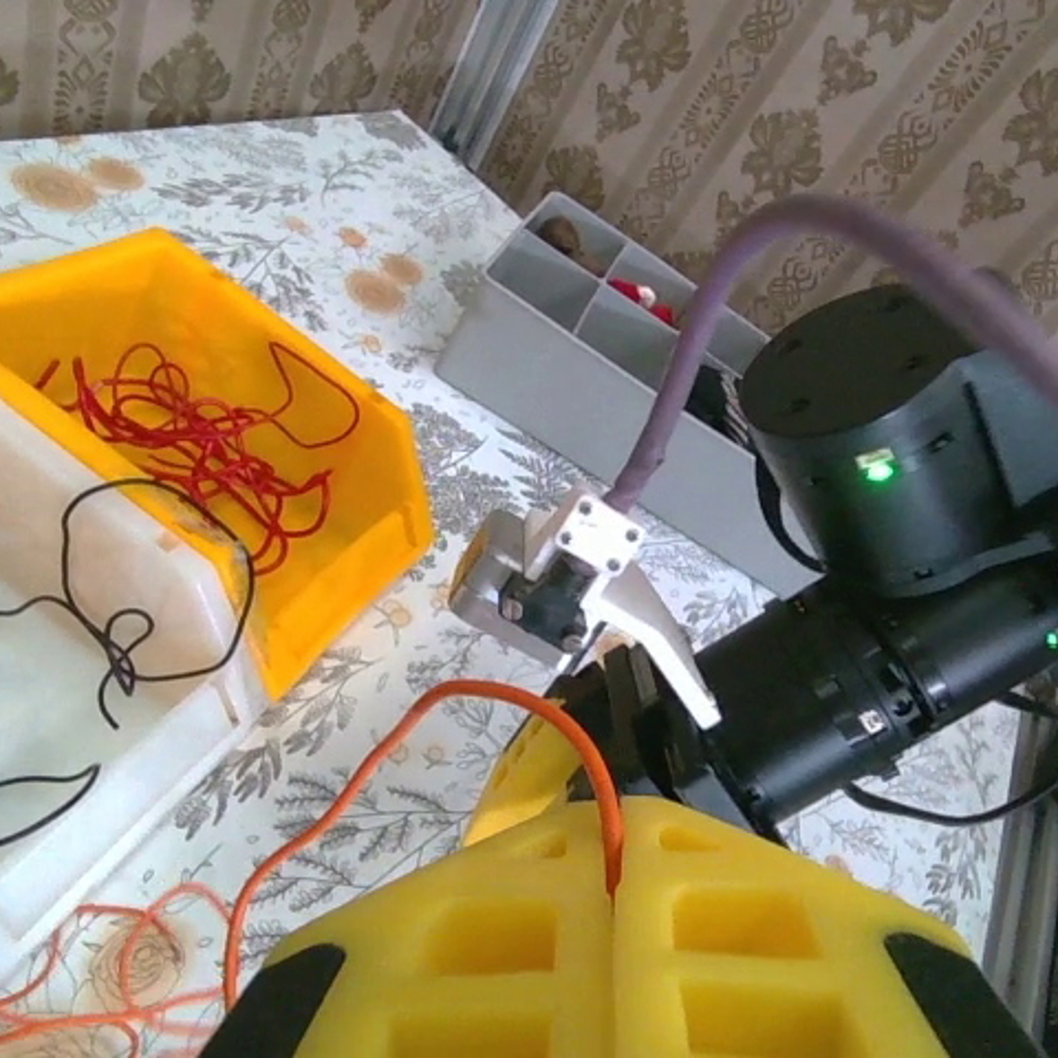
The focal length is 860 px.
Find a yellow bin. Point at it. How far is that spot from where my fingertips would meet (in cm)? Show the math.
Where the fingertips would meet: pixel (612, 844), depth: about 9.4 cm
Yellow bin: pixel (358, 519), depth: about 40.4 cm
Ahead = object depth - fingertip depth = 40.4 - 9.4 = 31.0 cm
Right of the fingertips: about -11.4 cm
Down from the fingertips: about -4.0 cm
Total distance = sqrt(ahead^2 + right^2 + down^2) = sqrt(31.0^2 + (-11.4)^2 + (-4.0)^2) = 33.3 cm
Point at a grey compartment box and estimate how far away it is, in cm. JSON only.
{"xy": [545, 353], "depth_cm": 50.1}
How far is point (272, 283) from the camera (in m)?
0.51
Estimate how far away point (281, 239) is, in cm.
54.0
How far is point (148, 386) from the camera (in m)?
0.40
